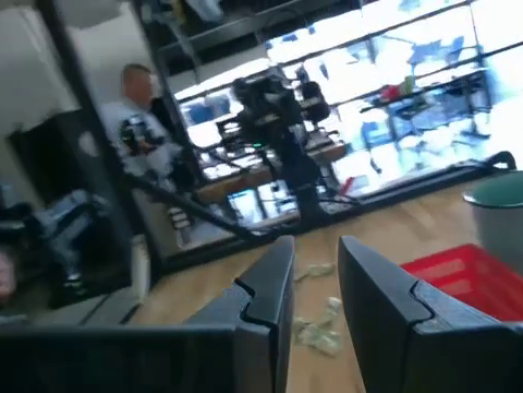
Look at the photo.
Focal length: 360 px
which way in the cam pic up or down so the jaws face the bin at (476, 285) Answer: down
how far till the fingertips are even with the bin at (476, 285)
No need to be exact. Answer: ~23 cm
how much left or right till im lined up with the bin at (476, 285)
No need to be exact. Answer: 19 cm to the right
